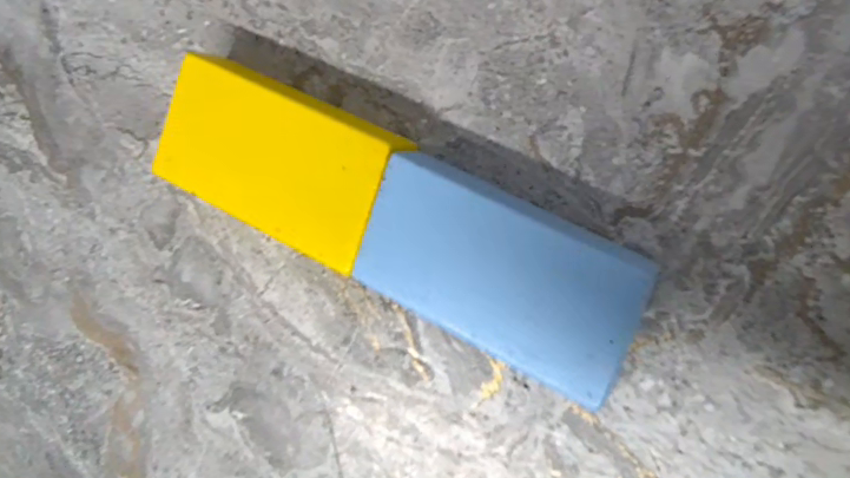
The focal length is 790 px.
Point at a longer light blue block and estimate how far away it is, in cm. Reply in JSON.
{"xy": [470, 256], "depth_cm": 16.5}
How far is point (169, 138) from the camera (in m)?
0.194
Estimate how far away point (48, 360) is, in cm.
22.6
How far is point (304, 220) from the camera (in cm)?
18.0
